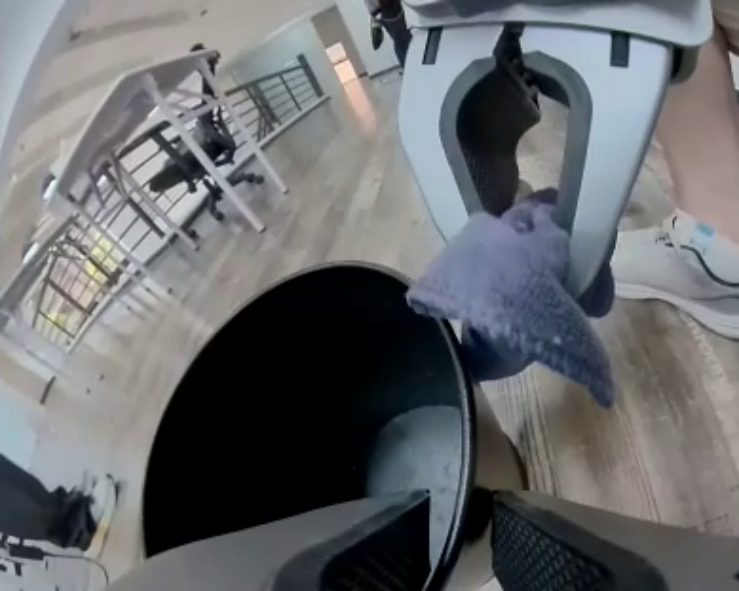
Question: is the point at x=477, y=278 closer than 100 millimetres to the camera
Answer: Yes.

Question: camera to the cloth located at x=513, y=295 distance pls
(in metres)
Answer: 0.074 metres.

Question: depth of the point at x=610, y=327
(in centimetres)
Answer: 28.3 centimetres.

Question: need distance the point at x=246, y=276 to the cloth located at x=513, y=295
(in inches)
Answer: 40.7 inches.

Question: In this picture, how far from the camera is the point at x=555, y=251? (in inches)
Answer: 3.2 inches.

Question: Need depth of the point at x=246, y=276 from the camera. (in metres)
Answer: 1.000 metres.

